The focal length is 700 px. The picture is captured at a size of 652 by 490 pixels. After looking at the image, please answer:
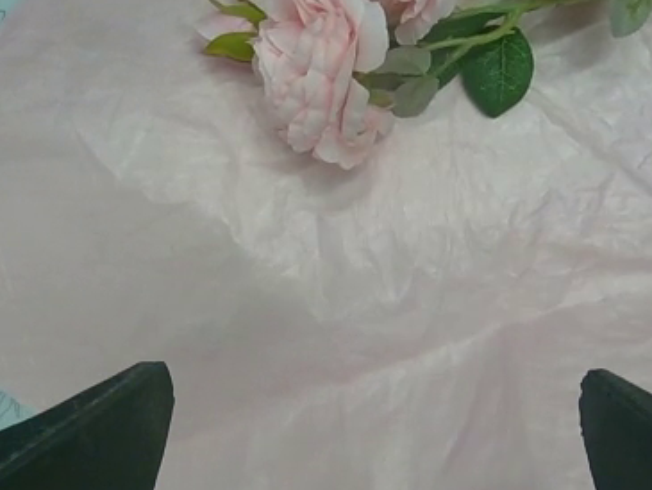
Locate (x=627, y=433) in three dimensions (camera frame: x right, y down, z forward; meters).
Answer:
(0.052, 0.033, 0.116)

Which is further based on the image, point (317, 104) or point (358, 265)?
point (358, 265)

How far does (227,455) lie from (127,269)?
0.10m

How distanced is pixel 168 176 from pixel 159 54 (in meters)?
0.06

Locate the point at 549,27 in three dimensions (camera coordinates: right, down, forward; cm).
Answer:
(10.2, -9.9, 31.9)

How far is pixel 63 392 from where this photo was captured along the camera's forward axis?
0.34 metres

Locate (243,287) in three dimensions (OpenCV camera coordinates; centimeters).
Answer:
(-3.8, 2.0, 33.2)

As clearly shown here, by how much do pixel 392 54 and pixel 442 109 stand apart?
54 millimetres

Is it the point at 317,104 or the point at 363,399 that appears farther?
the point at 363,399

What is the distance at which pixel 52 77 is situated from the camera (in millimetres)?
331

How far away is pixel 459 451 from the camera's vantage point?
0.31 meters

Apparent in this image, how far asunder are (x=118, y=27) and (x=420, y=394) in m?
0.22

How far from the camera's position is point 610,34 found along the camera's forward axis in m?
0.32

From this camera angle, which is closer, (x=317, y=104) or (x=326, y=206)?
(x=317, y=104)

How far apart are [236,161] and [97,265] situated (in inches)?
3.15

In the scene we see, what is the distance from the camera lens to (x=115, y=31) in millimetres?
333

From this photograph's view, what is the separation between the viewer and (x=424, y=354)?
33.1 centimetres

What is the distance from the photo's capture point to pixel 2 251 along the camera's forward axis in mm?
330

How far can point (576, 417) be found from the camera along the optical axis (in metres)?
0.31

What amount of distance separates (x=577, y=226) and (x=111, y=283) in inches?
8.66

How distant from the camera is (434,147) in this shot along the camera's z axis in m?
0.33
